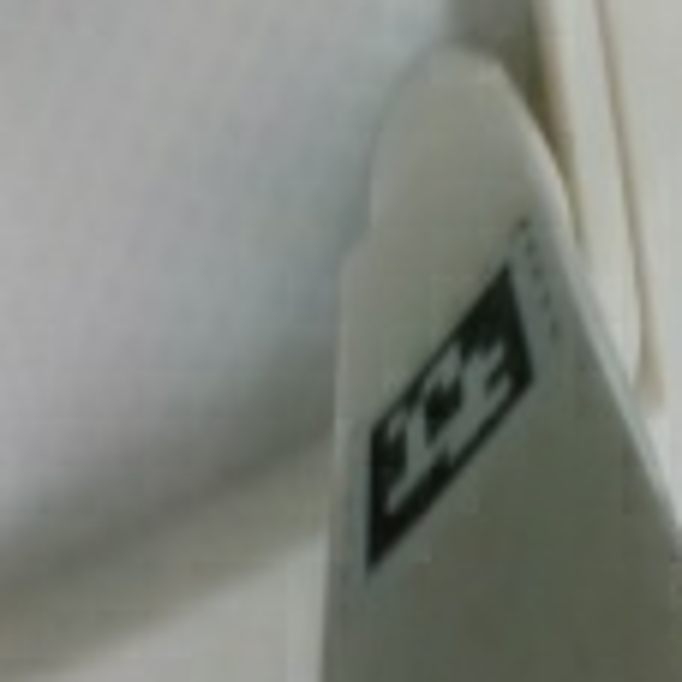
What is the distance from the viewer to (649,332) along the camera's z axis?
0.158m

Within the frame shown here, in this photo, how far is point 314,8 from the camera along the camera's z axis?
17.3cm

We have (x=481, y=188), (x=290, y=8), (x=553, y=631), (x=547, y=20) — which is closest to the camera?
(x=553, y=631)

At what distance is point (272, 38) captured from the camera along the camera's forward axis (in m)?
0.174

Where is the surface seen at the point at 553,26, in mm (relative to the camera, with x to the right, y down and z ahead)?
(34, -29, 150)

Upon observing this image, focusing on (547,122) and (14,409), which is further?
(14,409)

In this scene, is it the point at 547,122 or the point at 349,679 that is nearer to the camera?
the point at 349,679

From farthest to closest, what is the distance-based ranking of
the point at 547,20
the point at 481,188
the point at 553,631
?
the point at 547,20 > the point at 481,188 > the point at 553,631

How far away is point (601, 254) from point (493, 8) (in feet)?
0.116

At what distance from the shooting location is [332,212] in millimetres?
181

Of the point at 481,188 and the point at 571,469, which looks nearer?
the point at 571,469

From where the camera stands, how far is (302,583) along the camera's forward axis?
0.170 metres

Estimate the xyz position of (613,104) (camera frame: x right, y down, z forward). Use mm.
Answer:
(44, -22, 150)

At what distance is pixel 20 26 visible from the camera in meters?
0.174

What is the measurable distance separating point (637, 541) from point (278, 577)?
0.109 metres

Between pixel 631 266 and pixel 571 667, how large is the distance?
0.097m

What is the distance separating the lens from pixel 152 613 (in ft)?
0.597

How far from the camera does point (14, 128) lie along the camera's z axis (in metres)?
0.178

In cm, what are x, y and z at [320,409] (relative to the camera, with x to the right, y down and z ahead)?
(-0.4, 0.8, 19.0)

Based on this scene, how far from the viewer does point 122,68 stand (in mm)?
176

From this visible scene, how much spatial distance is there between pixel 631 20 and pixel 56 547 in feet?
0.410

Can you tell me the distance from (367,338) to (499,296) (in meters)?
0.025

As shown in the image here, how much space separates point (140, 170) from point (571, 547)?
123 mm
